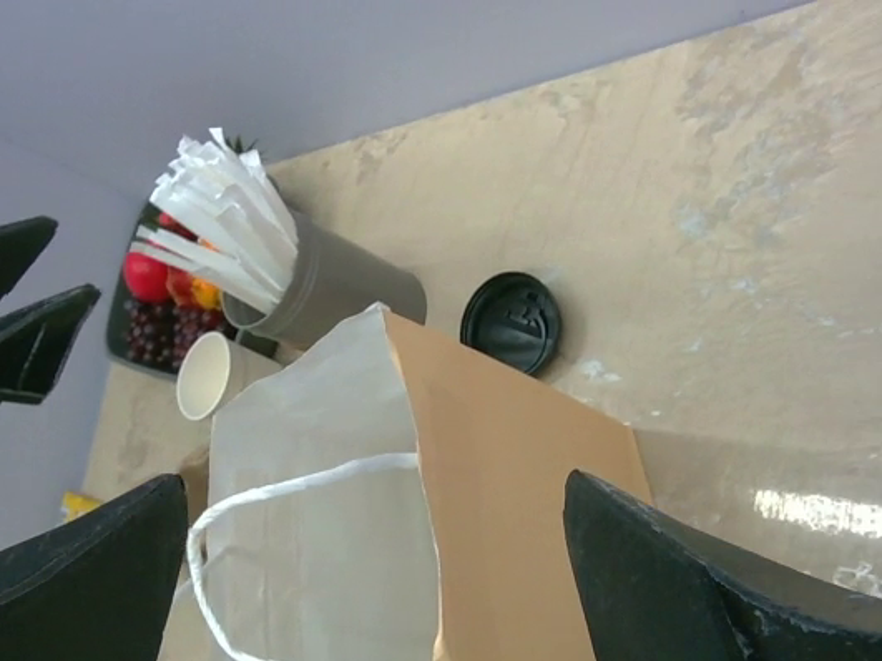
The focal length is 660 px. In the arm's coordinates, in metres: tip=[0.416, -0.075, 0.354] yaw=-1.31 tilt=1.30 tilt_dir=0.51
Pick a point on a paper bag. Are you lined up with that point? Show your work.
Paper bag: at (474, 472)
Spot straight below the gripper: (751, 573)
Error right in the picture ≈ -0.044 m
Error up in the picture ≈ 0.029 m
Picture right, in the arm's axes = (cos(yaw), sin(yaw)) = (cos(-1.31), sin(-1.31)) = (0.258, -0.966)
Picture up, in the arm's axes = (-sin(yaw), cos(yaw)) = (0.966, 0.258)
Move = error right × picture right + error up × picture up = -0.044 × (0.258, -0.966) + 0.029 × (0.966, 0.258) = (0.017, 0.050) m
Target = tip + move = (0.416, -0.075) + (0.017, 0.050) = (0.433, -0.025) m
Length of the move = √(0.017² + 0.050²) = 0.053 m
Lined up (within 0.02 m)? 0.053 ≥ 0.02, so no
